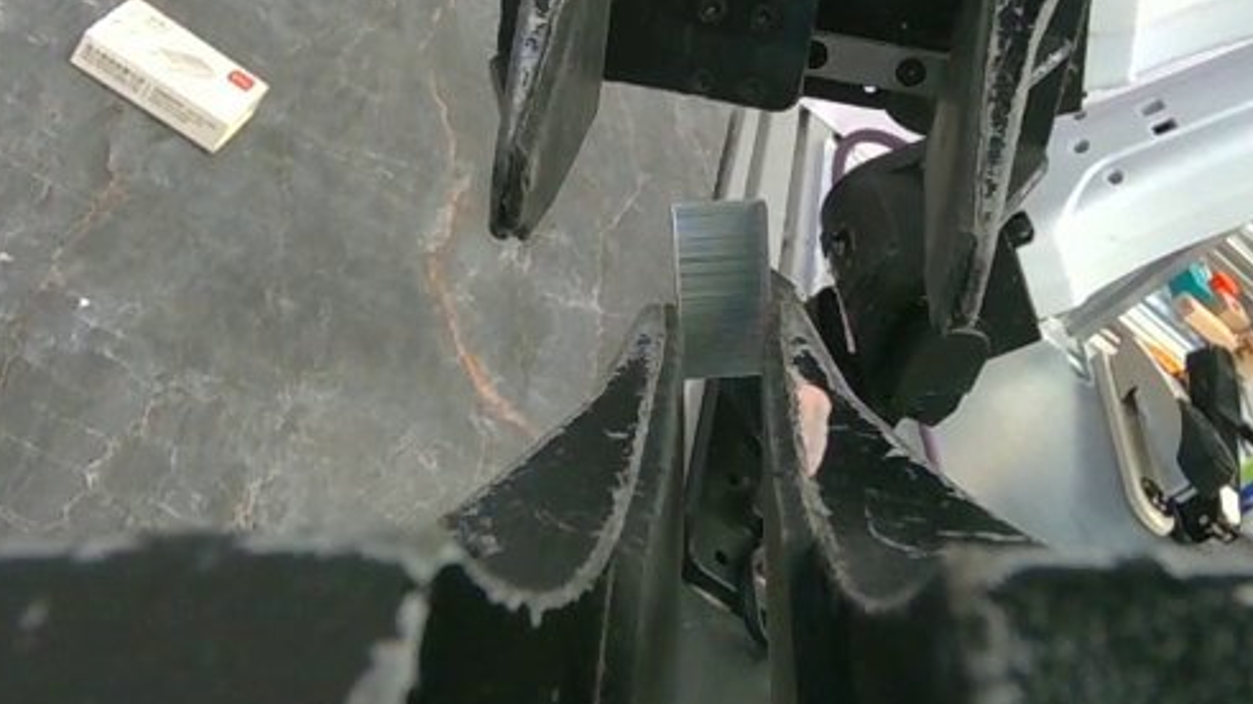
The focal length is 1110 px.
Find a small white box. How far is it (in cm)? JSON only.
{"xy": [139, 52], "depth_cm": 37.4}
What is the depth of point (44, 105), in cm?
35.3
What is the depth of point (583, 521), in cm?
8.0
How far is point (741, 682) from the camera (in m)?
0.39
